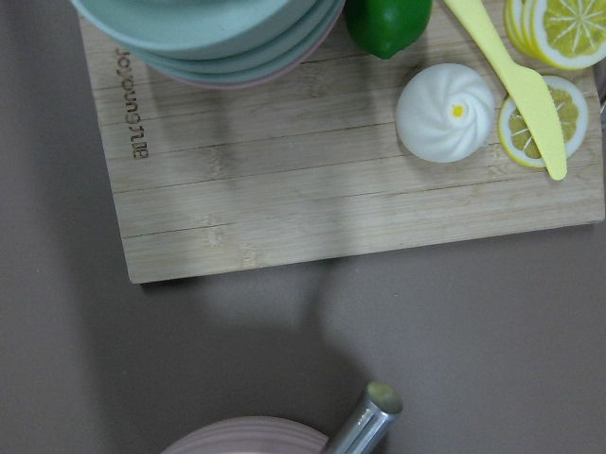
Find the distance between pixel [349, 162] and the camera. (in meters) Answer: roughly 0.296 m
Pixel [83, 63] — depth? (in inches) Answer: roughly 11.6 in
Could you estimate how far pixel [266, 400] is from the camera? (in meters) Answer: roughly 0.334 m
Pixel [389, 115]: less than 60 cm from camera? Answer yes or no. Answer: yes
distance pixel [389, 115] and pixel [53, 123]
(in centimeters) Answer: roughly 22.9 cm
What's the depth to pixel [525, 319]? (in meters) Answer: roughly 0.325 m
